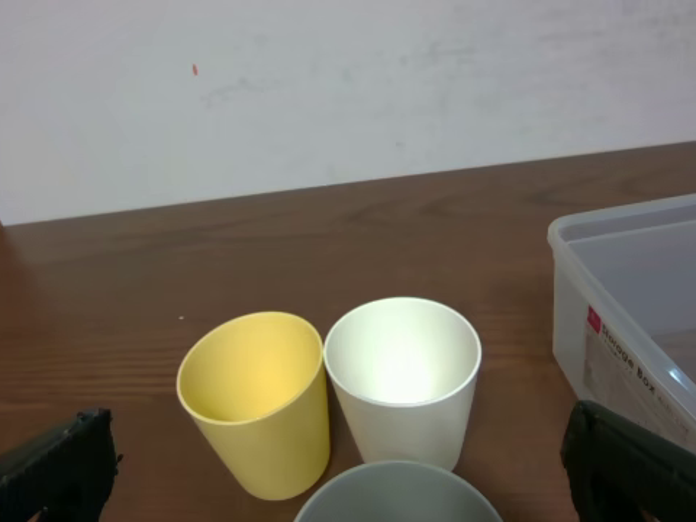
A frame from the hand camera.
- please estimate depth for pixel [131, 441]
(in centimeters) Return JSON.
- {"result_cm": 31.1}
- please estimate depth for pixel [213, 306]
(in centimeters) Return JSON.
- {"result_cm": 43.0}
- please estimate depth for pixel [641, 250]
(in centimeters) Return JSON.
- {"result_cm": 28.6}
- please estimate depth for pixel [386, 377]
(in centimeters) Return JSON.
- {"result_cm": 27.7}
